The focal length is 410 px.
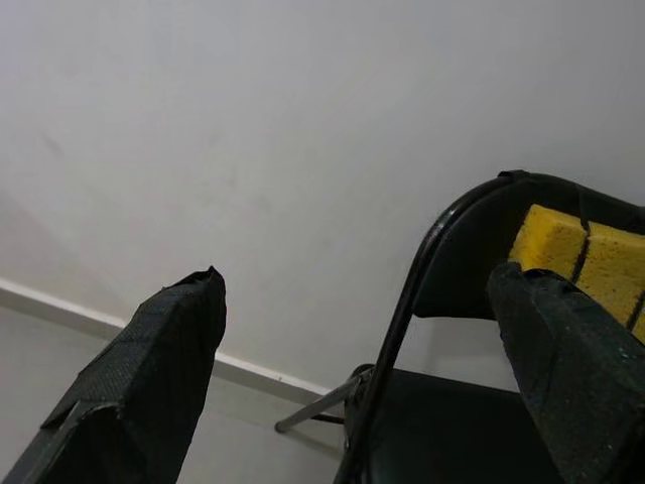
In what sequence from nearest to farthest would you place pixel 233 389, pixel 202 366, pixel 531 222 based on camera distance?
pixel 202 366 → pixel 531 222 → pixel 233 389

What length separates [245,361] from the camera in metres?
0.893

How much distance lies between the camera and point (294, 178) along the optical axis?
590 mm

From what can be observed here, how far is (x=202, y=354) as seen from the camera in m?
0.085

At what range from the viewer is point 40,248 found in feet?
2.640

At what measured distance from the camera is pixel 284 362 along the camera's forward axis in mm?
872

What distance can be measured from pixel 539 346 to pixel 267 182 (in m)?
0.547

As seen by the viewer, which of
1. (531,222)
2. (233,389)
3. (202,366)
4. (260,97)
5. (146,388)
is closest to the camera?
(146,388)

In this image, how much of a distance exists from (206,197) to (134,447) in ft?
1.992

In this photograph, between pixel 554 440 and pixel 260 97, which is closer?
pixel 554 440

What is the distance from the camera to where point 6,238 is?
0.806 meters

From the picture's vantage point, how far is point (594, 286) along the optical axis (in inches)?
16.52

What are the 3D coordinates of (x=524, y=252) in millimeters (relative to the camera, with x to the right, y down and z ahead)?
(217, 17, 437)

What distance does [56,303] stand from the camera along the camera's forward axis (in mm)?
866

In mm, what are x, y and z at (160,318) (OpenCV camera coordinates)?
(-30, 15, 75)

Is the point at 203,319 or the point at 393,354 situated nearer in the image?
the point at 203,319

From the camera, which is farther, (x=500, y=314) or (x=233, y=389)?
(x=233, y=389)

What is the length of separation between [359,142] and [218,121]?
0.639 ft

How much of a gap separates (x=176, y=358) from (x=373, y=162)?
501 millimetres

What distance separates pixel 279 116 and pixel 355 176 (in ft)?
0.428

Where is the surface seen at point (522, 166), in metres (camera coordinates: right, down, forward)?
(0.248, -0.087, 0.505)

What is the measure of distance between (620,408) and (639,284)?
17.77 inches

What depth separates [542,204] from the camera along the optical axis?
0.436m
